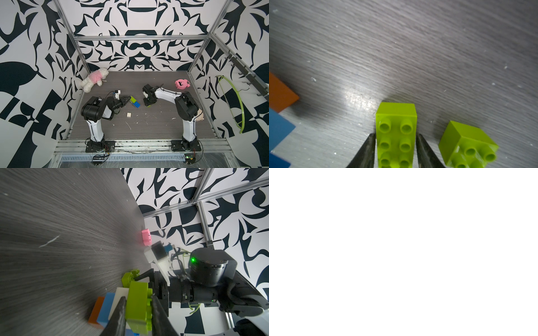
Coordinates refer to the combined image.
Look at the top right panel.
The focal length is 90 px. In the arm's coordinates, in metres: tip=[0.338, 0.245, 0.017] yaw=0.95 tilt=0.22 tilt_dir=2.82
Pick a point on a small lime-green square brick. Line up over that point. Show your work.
Small lime-green square brick: at (468, 145)
Going straight down, the gripper lands at: (405, 139)
Error right in the image ≈ 0.049 m
Error up in the image ≈ 0.013 m, ignoring height (the point only appears below the landing spot because of the viewpoint)
Image right, in the arm's axes = (cos(yaw), sin(yaw)) = (cos(0.95), sin(0.95)) = (0.582, 0.813)
Image up, in the arm's axes = (-sin(yaw), cos(yaw)) = (-0.813, 0.582)
Move = error right × image right + error up × image up = 0.049 × (0.582, 0.813) + 0.013 × (-0.813, 0.582) = (0.018, 0.047) m
New position = tip + move = (0.338, 0.245) + (0.018, 0.047) = (0.356, 0.292) m
Distance to move = √(0.018² + 0.047²) = 0.050 m
Already lined up (within 0.02 m)? 0.050 ≥ 0.02, so no
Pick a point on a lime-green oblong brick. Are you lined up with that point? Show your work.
Lime-green oblong brick: at (395, 116)
Going straight down, the gripper lands at: (405, 139)
Error right in the image ≈ -0.007 m
Error up in the image ≈ 0.034 m
Image right, in the arm's axes = (cos(yaw), sin(yaw)) = (cos(0.95), sin(0.95)) = (0.582, 0.813)
Image up, in the arm's axes = (-sin(yaw), cos(yaw)) = (-0.813, 0.582)
Move = error right × image right + error up × image up = -0.007 × (0.582, 0.813) + 0.034 × (-0.813, 0.582) = (-0.032, 0.014) m
New position = tip + move = (0.338, 0.245) + (-0.032, 0.014) = (0.306, 0.259) m
Distance to move = √((-0.032)² + 0.014²) = 0.035 m
Lined up (within 0.02 m)? 0.035 ≥ 0.02, so no
